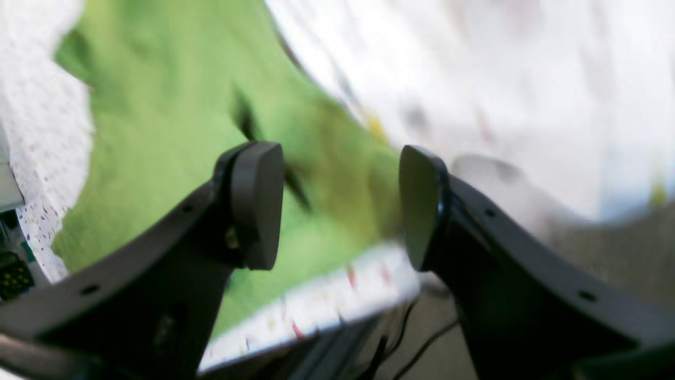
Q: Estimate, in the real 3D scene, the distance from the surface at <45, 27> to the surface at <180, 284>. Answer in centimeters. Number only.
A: 44.9
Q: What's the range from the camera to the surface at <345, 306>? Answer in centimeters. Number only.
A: 20.7
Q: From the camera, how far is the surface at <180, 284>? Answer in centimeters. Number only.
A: 6.7
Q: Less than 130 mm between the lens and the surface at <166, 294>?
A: Yes.
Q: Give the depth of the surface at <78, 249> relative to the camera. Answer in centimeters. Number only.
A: 46.0
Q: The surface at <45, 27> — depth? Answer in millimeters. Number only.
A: 326
